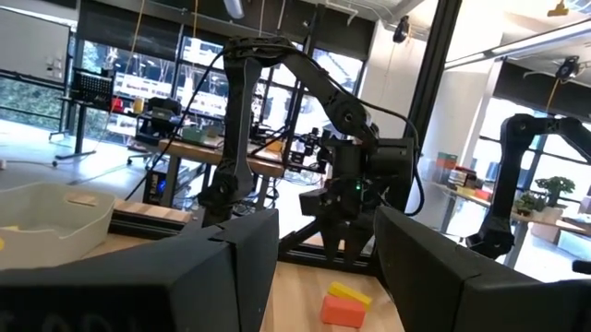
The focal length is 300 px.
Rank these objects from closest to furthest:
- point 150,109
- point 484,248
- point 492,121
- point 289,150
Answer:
point 484,248 → point 289,150 → point 150,109 → point 492,121

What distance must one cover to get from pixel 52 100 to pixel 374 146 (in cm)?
466.8

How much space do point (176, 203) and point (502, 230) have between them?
196.3 cm

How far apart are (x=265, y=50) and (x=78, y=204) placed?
442mm

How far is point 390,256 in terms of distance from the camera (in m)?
0.089

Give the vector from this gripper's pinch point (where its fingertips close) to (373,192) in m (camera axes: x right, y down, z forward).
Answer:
(0.115, 0.020, 0.389)

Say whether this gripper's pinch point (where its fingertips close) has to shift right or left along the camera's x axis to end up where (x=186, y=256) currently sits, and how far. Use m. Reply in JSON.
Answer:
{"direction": "left", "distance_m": 0.030}

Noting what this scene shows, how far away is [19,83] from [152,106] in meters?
1.778

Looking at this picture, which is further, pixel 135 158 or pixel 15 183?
pixel 135 158

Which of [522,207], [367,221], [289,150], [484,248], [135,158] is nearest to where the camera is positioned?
[367,221]

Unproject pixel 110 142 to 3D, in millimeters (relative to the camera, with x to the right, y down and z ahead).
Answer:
(-2457, -344, 3871)

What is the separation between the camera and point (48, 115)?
376.0cm

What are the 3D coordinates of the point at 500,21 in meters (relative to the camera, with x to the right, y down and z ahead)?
(2.147, -1.571, 3.153)

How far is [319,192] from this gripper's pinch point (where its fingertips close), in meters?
0.379

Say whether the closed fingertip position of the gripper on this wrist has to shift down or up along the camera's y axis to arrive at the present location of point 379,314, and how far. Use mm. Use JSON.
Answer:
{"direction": "down", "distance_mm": 234}

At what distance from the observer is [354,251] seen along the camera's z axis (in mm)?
494

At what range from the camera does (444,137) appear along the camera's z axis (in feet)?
12.859

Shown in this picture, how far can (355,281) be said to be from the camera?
613mm

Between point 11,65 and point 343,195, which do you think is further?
point 11,65

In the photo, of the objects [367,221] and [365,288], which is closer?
[367,221]

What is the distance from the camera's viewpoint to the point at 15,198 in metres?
0.484

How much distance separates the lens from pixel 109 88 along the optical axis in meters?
3.498

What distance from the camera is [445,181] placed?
370.8 centimetres

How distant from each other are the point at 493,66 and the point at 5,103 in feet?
20.386

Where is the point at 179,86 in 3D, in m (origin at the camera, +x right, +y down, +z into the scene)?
(-1.547, -1.075, 3.871)

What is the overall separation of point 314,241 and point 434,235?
2.177ft

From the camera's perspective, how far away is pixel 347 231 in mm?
493
